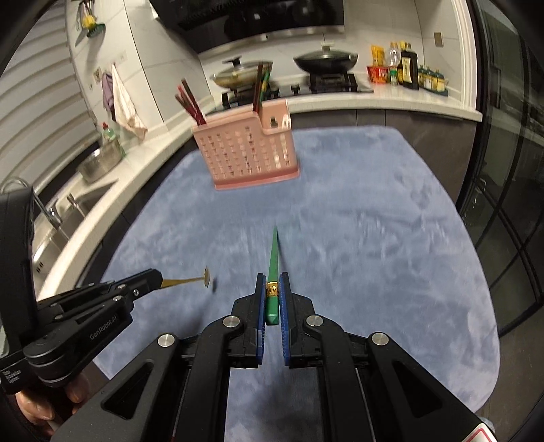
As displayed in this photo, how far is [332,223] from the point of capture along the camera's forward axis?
311 mm

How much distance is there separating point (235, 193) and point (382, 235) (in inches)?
11.41

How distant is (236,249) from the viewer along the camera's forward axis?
318 millimetres

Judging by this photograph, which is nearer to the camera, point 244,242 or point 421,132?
point 244,242

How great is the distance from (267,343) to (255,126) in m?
0.33

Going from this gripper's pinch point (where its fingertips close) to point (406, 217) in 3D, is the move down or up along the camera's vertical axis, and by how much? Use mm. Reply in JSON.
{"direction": "up", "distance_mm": 55}

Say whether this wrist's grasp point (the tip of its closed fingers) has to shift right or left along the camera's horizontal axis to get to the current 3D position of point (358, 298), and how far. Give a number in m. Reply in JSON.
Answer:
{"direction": "right", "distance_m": 0.099}

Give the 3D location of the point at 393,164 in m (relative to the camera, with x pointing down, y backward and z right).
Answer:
(-0.138, -0.383, 0.256)

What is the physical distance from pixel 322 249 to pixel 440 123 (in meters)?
0.85

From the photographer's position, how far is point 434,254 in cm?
22.8

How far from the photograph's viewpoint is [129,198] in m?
0.50

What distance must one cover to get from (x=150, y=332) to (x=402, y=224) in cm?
40.9

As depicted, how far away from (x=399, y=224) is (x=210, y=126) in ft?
1.17

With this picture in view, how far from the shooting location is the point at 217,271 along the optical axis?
29.7 cm

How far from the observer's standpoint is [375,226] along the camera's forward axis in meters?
0.29

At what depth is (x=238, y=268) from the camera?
293 mm

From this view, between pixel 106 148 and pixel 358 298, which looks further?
pixel 106 148

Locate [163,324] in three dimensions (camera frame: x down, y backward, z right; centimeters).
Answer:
(13.7, -25.0, -15.7)

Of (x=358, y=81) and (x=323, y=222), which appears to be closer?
(x=323, y=222)

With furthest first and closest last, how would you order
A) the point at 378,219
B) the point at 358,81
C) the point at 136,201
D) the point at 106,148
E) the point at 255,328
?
the point at 358,81 > the point at 106,148 > the point at 136,201 > the point at 378,219 > the point at 255,328

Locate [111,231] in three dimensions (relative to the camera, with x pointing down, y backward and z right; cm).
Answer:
(0.7, -44.1, -43.1)

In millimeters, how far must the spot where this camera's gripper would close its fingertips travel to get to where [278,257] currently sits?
162

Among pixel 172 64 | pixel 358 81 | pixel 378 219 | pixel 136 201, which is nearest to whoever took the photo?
pixel 378 219

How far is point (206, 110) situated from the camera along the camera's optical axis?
0.97 meters

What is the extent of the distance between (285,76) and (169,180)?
1.02m

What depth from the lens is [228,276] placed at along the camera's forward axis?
286 mm

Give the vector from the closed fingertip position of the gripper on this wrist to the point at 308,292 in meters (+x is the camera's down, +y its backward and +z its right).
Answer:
(0.041, -0.115, 0.041)
